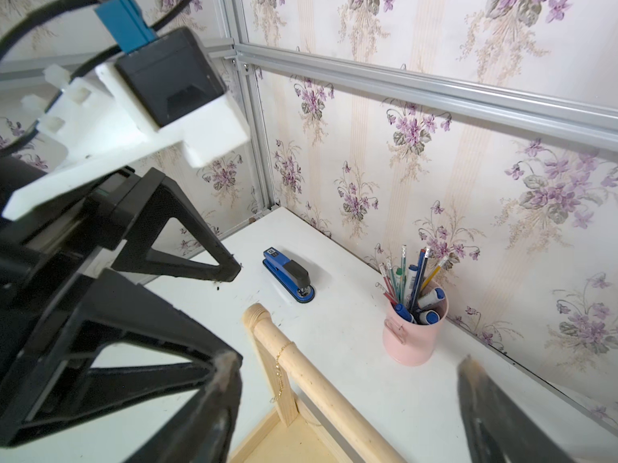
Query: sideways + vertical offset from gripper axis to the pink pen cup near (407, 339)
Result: 9.5 centimeters to the right, 25.6 centimeters down
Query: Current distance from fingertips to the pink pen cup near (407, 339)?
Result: 36.2 centimeters
